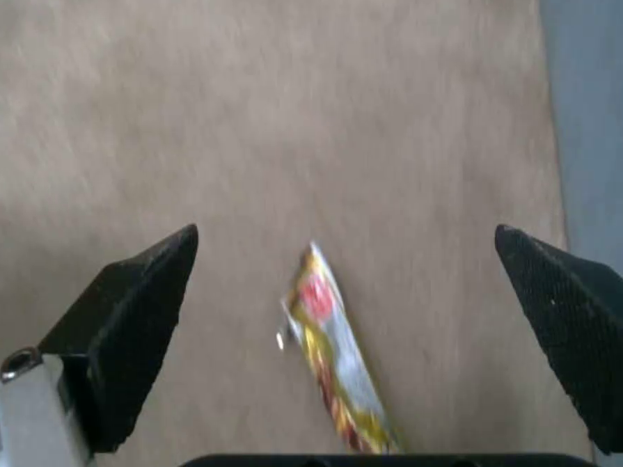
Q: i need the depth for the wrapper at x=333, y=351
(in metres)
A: 0.306 m
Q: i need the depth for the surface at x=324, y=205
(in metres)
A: 0.385 m
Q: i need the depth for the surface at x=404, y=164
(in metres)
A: 0.411 m
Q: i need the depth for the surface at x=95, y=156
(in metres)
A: 0.417 m
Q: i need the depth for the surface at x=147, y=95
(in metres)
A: 0.462 m
